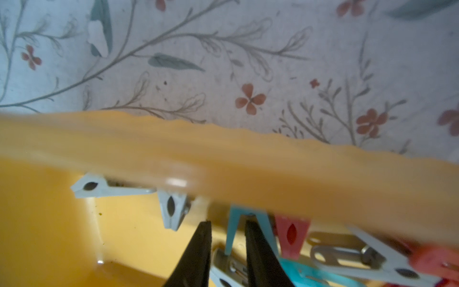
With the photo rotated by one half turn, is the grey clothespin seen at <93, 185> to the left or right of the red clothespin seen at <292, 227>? right
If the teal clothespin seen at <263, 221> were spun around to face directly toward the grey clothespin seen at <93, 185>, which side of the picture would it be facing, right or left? left
